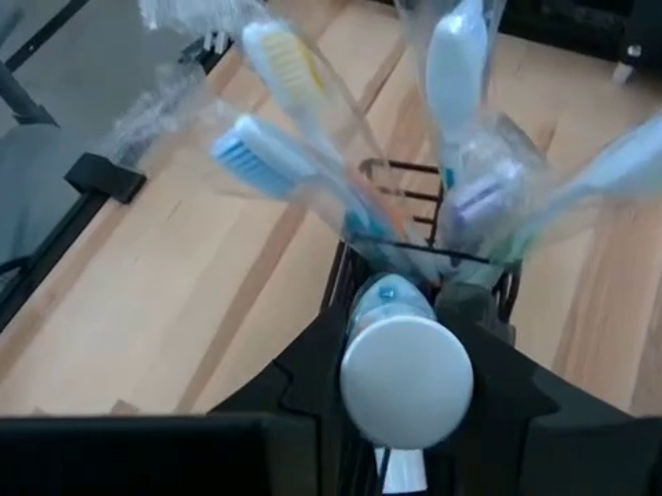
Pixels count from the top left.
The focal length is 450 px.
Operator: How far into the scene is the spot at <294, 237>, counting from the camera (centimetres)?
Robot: 30.3 centimeters
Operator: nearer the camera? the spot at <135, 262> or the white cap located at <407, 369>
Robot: the white cap located at <407, 369>
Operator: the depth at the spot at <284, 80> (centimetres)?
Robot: 13.3 centimeters
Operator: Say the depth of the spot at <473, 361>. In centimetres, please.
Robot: 7.5 centimeters
